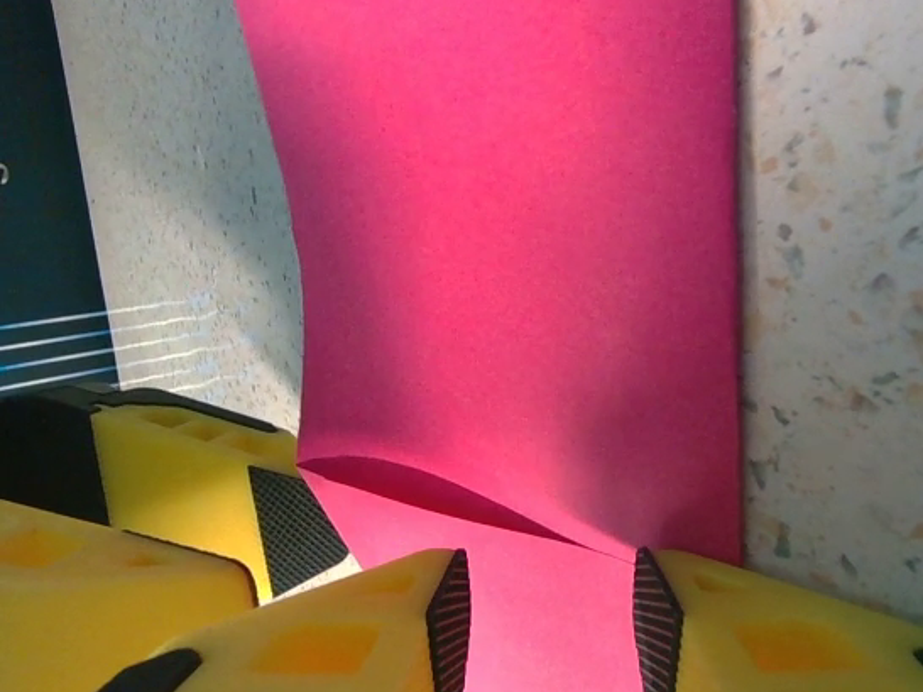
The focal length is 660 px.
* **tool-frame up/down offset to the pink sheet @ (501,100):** Up 6.1 centimetres.
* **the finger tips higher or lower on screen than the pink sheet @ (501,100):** Lower.
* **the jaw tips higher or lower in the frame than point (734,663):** Higher.
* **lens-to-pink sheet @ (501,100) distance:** 9.2 centimetres.
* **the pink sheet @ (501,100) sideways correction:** Left 0.7 centimetres.
